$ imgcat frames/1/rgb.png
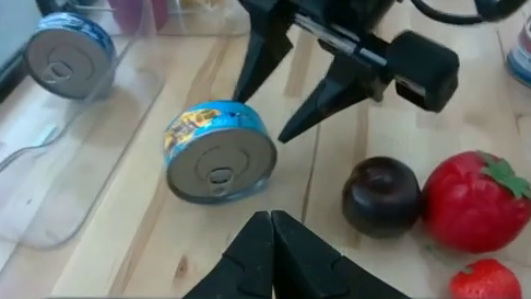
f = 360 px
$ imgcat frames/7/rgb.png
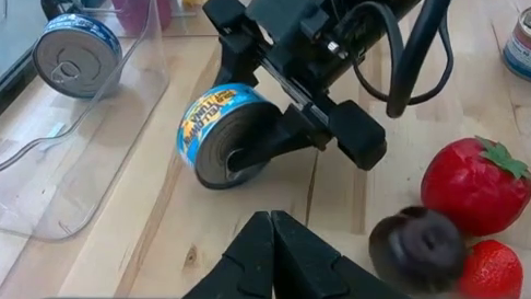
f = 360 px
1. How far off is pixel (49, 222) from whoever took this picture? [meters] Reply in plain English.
About 0.290m.
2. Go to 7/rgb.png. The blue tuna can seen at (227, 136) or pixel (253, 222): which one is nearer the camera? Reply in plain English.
Going with pixel (253, 222).
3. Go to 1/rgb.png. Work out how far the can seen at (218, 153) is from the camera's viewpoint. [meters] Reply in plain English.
That's 0.254m.
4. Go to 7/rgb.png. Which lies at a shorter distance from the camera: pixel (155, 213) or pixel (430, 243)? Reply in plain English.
The nearer one is pixel (430, 243).
